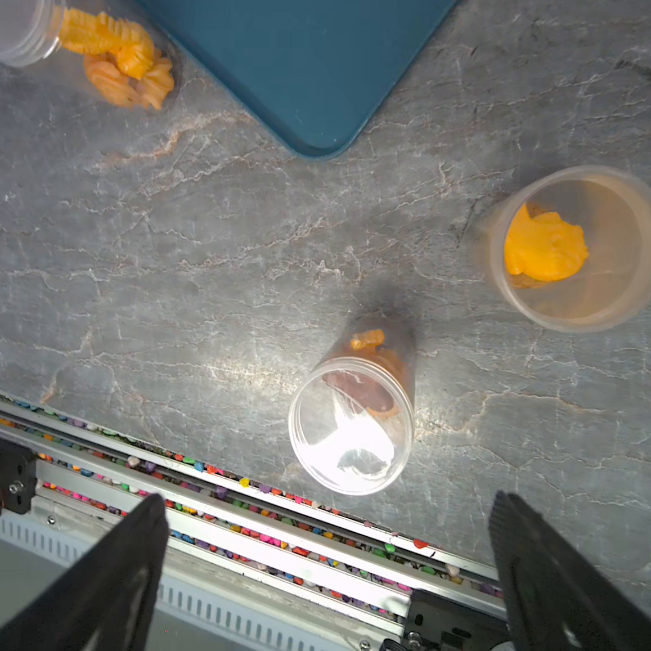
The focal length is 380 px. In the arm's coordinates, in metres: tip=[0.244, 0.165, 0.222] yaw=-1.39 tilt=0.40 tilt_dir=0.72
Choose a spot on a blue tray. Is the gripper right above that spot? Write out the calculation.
Blue tray: pixel (311, 44)
Going straight down, the gripper lands at: (372, 386)
Offset right in the picture ≈ -0.061 m
Offset up in the picture ≈ 0.207 m
Picture right, in the arm's axes = (cos(yaw), sin(yaw)) = (cos(-1.39), sin(-1.39)) = (0.180, -0.984)
Picture up, in the arm's axes = (-sin(yaw), cos(yaw)) = (0.984, 0.180)
Move = offset right · picture right + offset up · picture up = -0.061 · (0.180, -0.984) + 0.207 · (0.984, 0.180) = (0.193, 0.097) m
Target = tip + move = (0.244, 0.165) + (0.193, 0.097) = (0.437, 0.262) m
Distance to move = √(0.193² + 0.097²) = 0.216 m
Lined up (within 0.02 m)? 0.216 ≥ 0.02, so no
